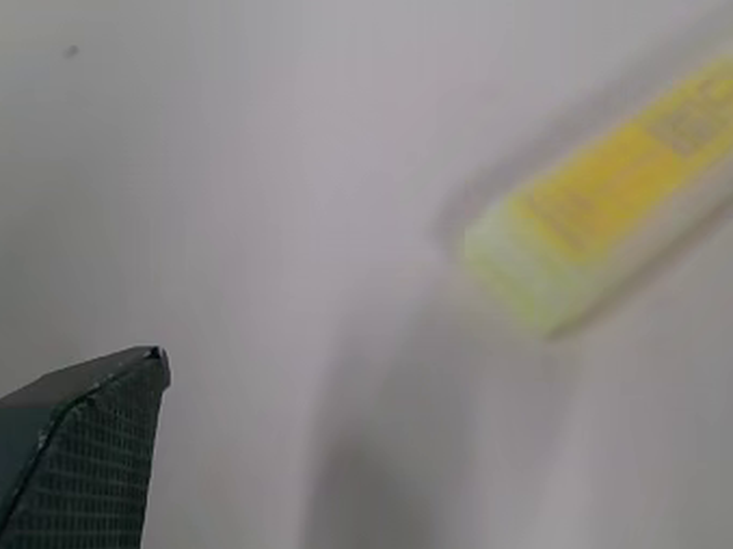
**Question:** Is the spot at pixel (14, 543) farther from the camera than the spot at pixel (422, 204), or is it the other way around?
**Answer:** The spot at pixel (422, 204).

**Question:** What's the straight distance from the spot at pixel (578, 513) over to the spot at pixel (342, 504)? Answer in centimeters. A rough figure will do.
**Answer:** Approximately 4 cm.

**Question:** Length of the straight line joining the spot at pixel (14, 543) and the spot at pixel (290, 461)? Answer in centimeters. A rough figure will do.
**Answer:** Approximately 8 cm.

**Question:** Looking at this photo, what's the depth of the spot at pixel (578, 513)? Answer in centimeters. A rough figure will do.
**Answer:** Approximately 13 cm.

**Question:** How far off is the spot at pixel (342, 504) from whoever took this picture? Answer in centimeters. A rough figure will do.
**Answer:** Approximately 13 cm.

